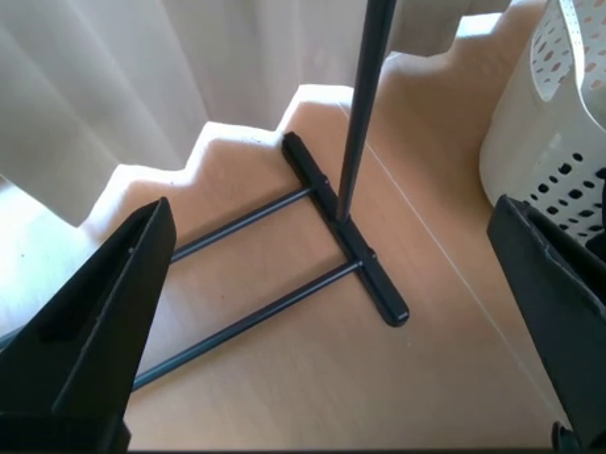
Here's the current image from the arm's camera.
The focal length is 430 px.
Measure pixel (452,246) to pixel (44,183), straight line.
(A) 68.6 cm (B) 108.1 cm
A

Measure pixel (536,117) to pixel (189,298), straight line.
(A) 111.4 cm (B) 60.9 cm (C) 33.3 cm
B

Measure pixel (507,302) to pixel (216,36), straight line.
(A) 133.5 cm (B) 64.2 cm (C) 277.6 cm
B

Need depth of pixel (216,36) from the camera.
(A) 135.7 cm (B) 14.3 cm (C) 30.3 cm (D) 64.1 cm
D

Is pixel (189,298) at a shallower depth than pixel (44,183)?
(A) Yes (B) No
B

